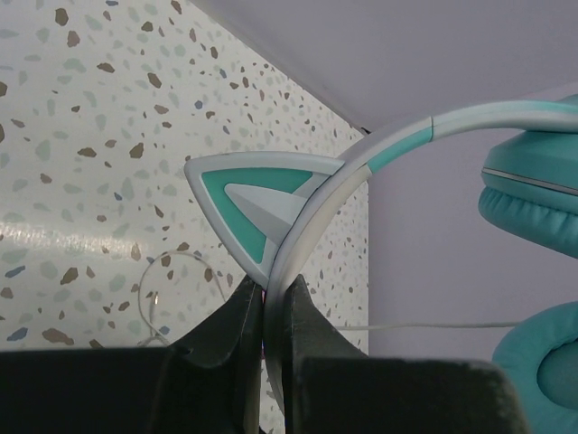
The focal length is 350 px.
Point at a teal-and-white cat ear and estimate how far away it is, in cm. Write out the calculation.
Position in the image: (251, 194)
Opposite edges: (197, 158), (295, 219)
Size in the image = sqrt((295 - 197)**2 + (219 - 158)**2) = 115 px
Actual size ~ 3.7 cm
Distance = focal length * actual size / size in the image = 350 * 3.7 / 115 = 11.3 cm
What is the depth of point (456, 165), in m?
0.856
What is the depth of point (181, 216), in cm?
47.2
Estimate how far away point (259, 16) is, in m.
0.582
